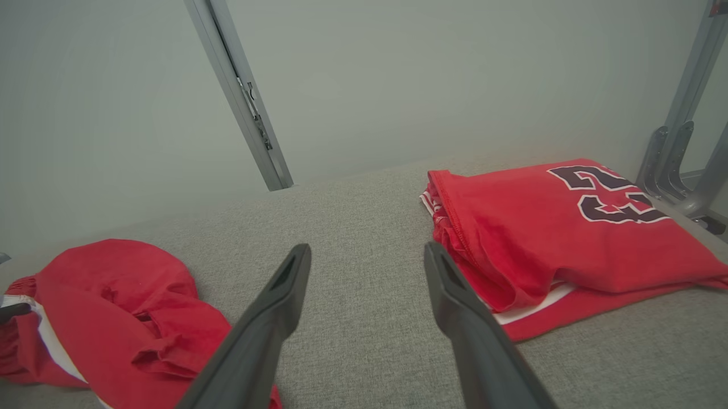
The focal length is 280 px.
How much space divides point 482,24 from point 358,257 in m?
0.586

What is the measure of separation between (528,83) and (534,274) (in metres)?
0.620

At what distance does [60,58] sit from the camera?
1.865 feet

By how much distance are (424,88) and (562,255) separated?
0.555m

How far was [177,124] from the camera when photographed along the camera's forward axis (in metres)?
0.661

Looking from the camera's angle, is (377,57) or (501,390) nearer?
(501,390)

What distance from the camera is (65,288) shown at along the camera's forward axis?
0.792 ft

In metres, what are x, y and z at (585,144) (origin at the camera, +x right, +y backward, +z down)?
(0.568, -0.706, -0.211)

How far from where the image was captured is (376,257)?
0.267m

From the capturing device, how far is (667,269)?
0.608 ft

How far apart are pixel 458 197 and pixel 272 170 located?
0.601m

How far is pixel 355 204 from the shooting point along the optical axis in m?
0.360

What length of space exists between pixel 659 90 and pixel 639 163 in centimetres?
19.1

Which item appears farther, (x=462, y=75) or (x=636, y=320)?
(x=462, y=75)

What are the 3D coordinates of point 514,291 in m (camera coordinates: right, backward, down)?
(0.098, -0.183, 0.042)

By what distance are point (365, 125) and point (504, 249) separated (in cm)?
55.1

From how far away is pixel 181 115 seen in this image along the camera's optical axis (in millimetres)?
651

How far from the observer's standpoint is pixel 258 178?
2.453 feet

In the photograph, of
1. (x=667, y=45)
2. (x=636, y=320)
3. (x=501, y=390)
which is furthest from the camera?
(x=667, y=45)

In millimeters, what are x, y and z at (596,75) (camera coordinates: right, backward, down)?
(525, -614, -342)

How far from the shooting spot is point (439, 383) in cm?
17.2

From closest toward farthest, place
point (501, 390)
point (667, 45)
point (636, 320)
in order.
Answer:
point (501, 390)
point (636, 320)
point (667, 45)

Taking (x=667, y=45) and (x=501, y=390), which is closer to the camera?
(x=501, y=390)
